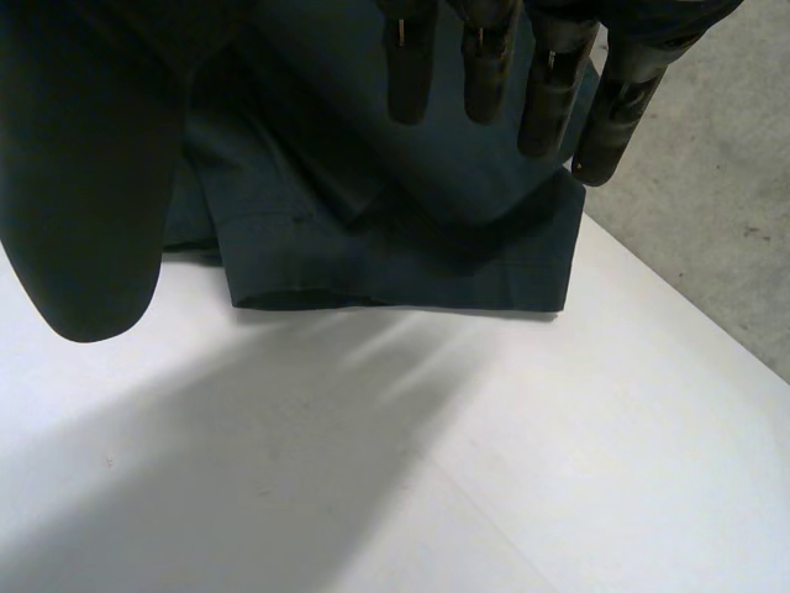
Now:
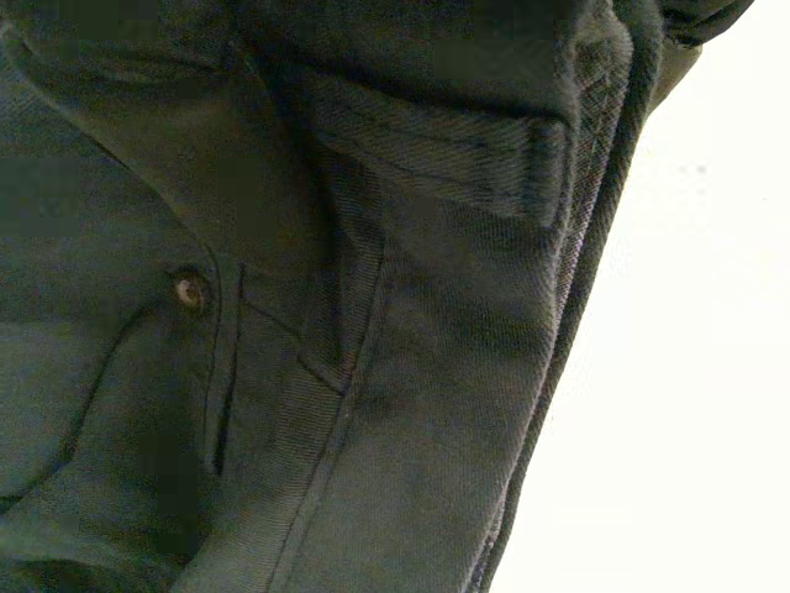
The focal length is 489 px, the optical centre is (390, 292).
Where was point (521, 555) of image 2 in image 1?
[587, 261]
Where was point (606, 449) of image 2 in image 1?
[664, 159]
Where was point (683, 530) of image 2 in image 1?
[758, 218]
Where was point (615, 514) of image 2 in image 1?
[682, 226]
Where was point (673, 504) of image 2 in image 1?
[745, 194]
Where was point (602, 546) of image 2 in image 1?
[672, 264]
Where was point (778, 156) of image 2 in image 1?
out of view
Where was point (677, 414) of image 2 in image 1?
[741, 92]
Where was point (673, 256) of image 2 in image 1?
out of view
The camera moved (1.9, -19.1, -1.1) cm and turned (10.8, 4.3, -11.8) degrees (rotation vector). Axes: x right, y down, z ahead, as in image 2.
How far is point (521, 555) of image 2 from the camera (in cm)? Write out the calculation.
Match in image 1: (587, 261)
Lens distortion: small
With the camera's turn undone = (587, 261) rotated by (-10.8, -4.3, 11.8) degrees = (541, 389)
Shift in y = 389 - 555 = -166 px
Pixels from centre = 389 - 292 = 97 px
Depth = (focal length * move down - pixels from centre * move ahead) / shift = (489 * (-19.1) - 97 * (-1.1)) / (-166) = (-9339.9 - (-106.7)) / (-166) = -9233.2 / (-166) = 55.6 cm
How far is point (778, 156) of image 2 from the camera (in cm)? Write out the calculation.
Match in image 1: out of view, so can't triangulate
Estimated depth ≈ 55.3 cm
